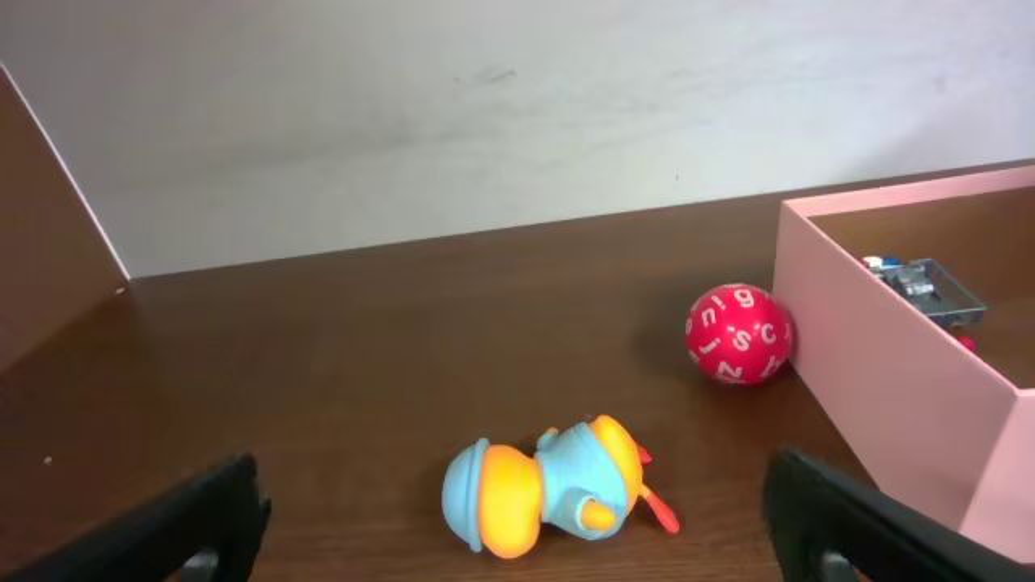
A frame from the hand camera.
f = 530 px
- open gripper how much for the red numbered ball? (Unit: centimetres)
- ~6.4 centimetres.
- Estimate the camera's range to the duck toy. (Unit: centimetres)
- ~24.9 centimetres.
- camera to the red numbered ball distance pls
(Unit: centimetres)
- ~31.8 centimetres.
